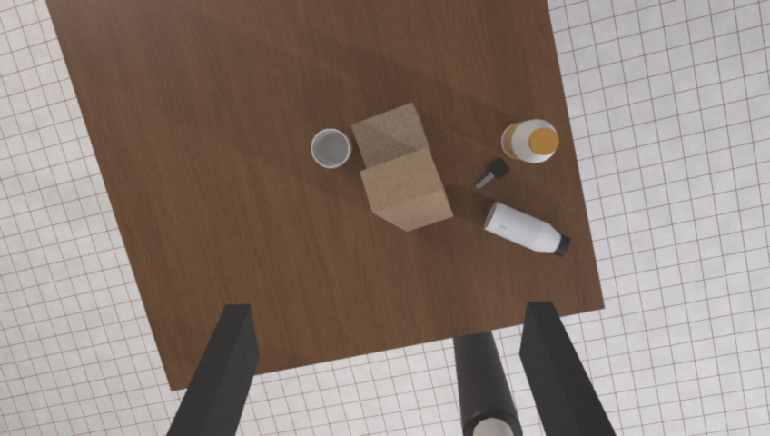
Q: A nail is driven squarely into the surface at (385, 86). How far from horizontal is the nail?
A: 90°
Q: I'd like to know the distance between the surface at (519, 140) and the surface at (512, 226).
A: 138mm
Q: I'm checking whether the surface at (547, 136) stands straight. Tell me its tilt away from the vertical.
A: 90°
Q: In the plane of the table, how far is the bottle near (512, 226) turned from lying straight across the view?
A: 23°
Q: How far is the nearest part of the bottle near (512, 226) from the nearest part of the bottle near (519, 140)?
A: 63mm
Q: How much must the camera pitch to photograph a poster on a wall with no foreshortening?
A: 79°
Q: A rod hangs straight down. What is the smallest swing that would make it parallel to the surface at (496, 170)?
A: 89°
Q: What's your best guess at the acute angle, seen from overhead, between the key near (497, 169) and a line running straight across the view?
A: 41°
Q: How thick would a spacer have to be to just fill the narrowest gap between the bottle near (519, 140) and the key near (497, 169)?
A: 9mm
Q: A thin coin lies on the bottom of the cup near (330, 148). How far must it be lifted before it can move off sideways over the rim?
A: 39mm
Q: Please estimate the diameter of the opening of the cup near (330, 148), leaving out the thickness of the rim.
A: 50mm
